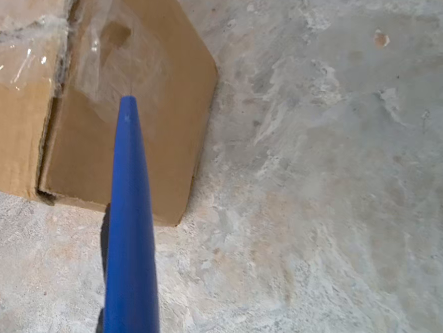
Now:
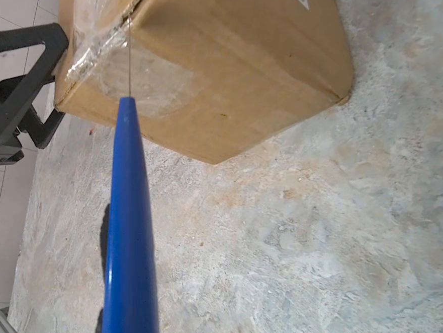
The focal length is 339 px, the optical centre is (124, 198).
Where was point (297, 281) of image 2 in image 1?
hidden
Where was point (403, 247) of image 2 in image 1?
[186, 296]
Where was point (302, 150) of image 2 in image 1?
hidden
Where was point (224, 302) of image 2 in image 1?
out of view
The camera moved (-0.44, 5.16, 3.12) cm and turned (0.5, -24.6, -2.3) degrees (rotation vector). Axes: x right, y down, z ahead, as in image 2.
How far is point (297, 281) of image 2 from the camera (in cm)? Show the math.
In image 1: hidden, so can't triangulate
Depth ≈ 23.1 cm
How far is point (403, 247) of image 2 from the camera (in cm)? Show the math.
In image 1: (186, 296)
Lens distortion: small, but non-square pixels can throw off triangulation
Depth ≈ 18.7 cm
